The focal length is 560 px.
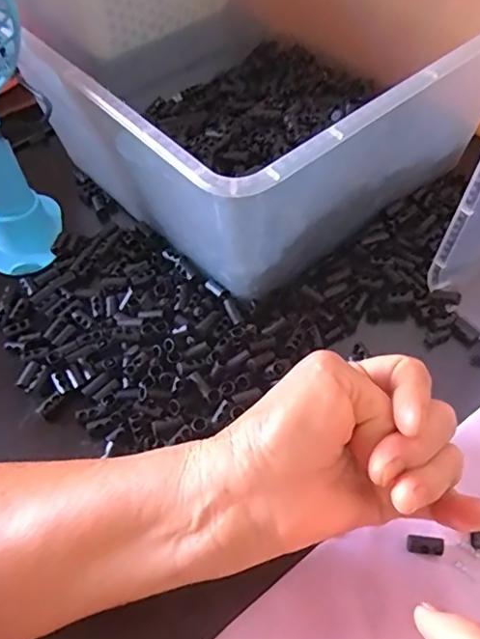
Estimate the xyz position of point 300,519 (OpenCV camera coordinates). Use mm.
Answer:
(26, 85, 238)

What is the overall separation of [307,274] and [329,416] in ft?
0.539

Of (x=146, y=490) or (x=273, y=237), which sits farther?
(x=273, y=237)

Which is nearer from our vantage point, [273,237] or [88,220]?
[273,237]

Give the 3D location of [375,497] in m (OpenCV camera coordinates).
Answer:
(0.064, 0.085, 0.265)

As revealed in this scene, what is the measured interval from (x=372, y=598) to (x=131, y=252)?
0.918 feet

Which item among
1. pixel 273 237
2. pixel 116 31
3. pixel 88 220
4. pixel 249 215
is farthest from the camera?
pixel 116 31

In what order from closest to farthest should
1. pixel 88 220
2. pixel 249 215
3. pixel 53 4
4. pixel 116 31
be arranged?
pixel 249 215, pixel 88 220, pixel 53 4, pixel 116 31

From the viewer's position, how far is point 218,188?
0.267m

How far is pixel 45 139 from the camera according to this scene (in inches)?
20.32

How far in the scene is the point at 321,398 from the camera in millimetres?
245

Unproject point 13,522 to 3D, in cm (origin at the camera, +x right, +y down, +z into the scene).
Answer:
(-10.0, 9.0, 25.1)

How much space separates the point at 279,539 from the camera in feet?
0.784

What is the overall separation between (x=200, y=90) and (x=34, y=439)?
363 millimetres

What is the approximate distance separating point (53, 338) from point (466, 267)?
288 millimetres

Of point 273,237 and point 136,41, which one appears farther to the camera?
point 136,41

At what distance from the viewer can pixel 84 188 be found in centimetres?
48.3

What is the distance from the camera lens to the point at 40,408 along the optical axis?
35.8cm

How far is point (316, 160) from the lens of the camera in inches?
11.22

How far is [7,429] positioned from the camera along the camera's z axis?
1.163ft

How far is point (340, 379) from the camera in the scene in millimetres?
251

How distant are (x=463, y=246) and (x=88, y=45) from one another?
0.431 meters

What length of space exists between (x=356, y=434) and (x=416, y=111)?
0.200 m
